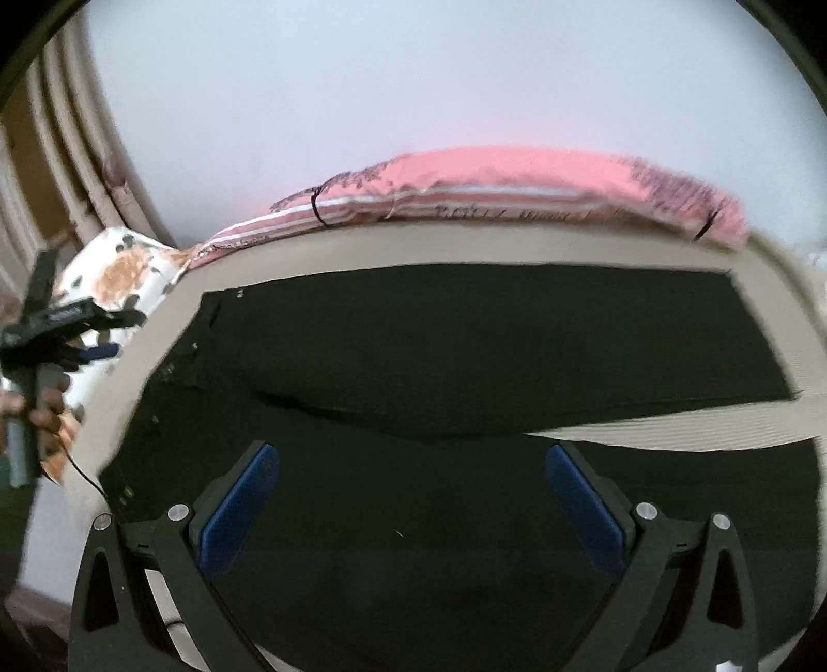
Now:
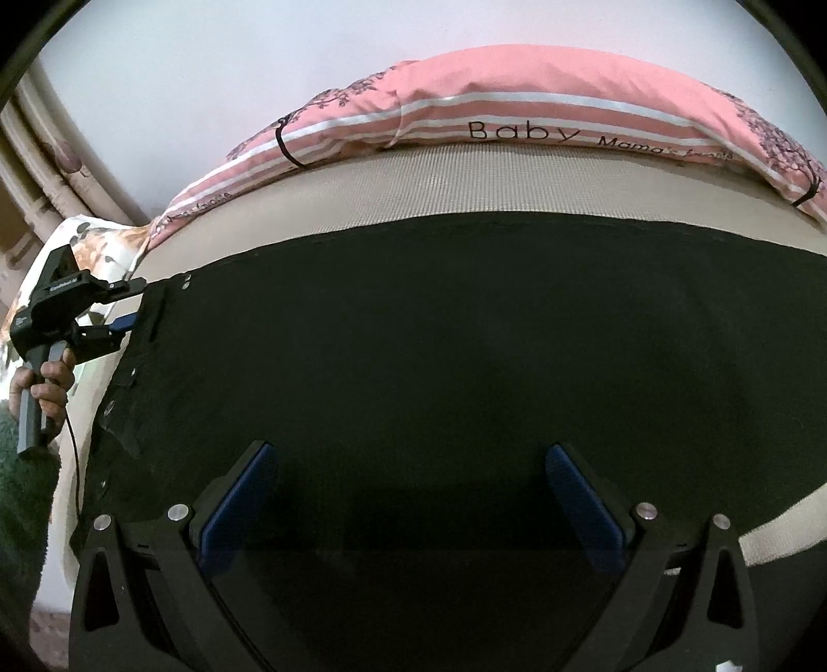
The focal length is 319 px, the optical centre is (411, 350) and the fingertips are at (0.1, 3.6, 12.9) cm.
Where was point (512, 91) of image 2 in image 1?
[462, 185]
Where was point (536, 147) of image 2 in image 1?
[482, 220]
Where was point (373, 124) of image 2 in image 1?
[377, 203]
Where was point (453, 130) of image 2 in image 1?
[426, 210]
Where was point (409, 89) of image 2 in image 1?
[400, 182]
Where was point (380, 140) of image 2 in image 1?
[380, 214]
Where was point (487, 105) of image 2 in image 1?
[447, 194]
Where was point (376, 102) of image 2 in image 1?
[379, 188]
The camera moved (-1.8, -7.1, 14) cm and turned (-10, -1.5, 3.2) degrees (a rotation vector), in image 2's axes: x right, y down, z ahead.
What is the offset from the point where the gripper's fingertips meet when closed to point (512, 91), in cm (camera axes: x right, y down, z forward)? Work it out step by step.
Same point in image 1: (462, 185)
Lens distortion: too large to triangulate
Estimated depth ~ 17.4 cm
Right of the camera ~ 7.7 cm
Down from the camera ~ -19.8 cm
Offset = (right, down, depth) - fingertips = (7.7, -19.8, 17.4) - (0.1, 3.6, 12.9) = (7.6, -23.4, 4.5) cm
If I closed now, would that point be between the fingertips? no
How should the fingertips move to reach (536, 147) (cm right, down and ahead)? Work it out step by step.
Same point in image 1: (482, 220)
Lens distortion: too large to triangulate
Estimated depth ~ 22.2 cm
Right of the camera ~ 11.0 cm
Down from the camera ~ -17.8 cm
Offset = (right, down, depth) - fingertips = (11.0, -17.8, 22.2) - (0.1, 3.6, 12.9) = (10.9, -21.4, 9.3) cm
If I closed now, would that point be between the fingertips? no
